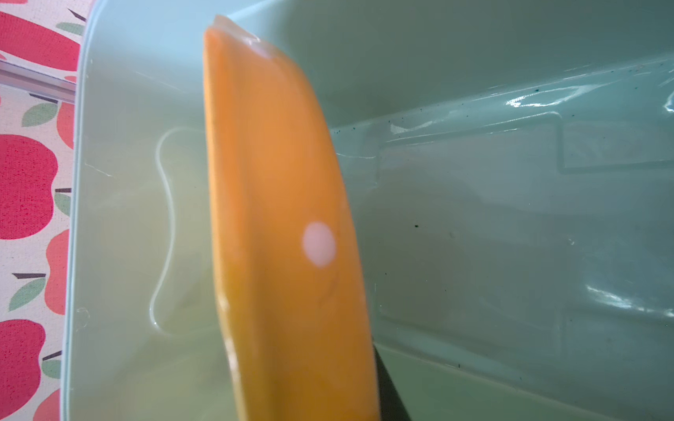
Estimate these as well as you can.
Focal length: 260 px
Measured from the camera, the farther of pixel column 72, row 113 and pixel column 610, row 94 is pixel column 72, row 113.
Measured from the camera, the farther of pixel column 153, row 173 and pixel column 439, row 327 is pixel column 439, row 327.
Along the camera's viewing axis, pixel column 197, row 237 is 19.9 cm out.
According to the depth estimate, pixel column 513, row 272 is 18.8 cm from the camera.
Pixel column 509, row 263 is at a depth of 18.9 cm.
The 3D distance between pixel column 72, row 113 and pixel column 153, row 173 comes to 60.9 cm.
